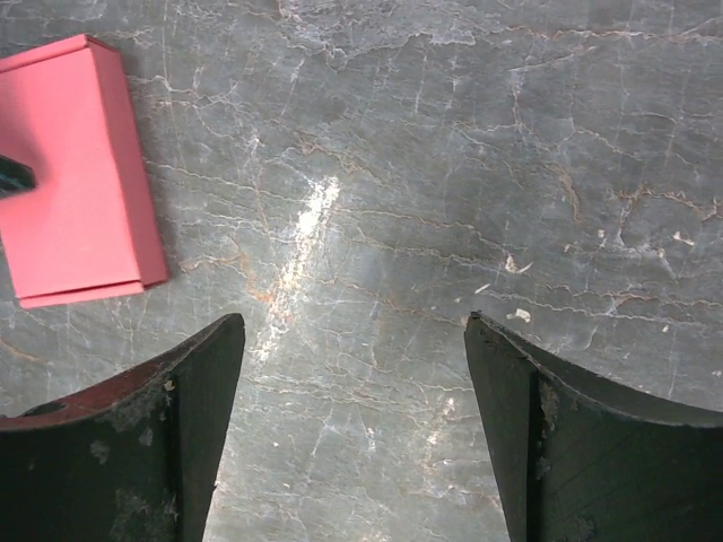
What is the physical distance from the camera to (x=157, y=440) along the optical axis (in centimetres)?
8.6

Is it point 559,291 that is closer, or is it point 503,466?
point 503,466

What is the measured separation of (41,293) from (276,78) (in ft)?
0.57

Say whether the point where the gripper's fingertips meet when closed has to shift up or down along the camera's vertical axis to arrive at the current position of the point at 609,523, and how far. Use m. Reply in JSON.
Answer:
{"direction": "down", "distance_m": 0.022}

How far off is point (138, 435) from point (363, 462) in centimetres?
18.9

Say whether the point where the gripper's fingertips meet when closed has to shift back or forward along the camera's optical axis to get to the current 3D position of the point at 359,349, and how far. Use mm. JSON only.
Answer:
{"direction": "forward", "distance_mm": 86}

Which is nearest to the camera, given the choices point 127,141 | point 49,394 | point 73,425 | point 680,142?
point 73,425

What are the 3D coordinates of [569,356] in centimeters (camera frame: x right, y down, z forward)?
(10.2, 4.1, 21.3)

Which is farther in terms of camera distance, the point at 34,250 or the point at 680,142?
the point at 34,250

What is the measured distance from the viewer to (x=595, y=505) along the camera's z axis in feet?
0.23

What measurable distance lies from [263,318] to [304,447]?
0.256 feet

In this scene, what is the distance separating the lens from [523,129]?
20.2 centimetres

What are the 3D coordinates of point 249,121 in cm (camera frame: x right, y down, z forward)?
(-5.7, -7.8, 22.9)

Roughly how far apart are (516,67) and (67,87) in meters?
0.22

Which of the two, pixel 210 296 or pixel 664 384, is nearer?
pixel 664 384

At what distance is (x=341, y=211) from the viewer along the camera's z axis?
0.23 metres

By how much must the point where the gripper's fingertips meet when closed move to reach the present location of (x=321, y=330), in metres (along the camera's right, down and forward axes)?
(-0.018, 0.013, 0.089)

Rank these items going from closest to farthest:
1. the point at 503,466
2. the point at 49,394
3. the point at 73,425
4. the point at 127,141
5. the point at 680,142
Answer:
the point at 73,425 < the point at 503,466 < the point at 680,142 < the point at 127,141 < the point at 49,394

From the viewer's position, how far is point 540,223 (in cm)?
20.7

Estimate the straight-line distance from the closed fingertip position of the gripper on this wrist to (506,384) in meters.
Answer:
0.06

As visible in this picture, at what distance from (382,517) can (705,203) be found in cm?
22.6

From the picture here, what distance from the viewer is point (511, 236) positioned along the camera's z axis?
0.690ft

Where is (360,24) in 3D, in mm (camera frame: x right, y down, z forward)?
(1, -118, 209)

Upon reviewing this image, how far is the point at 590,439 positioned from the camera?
71 millimetres

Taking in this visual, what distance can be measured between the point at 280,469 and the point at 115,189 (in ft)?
0.59

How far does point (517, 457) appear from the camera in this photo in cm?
10.3

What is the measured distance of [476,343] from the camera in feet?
0.45
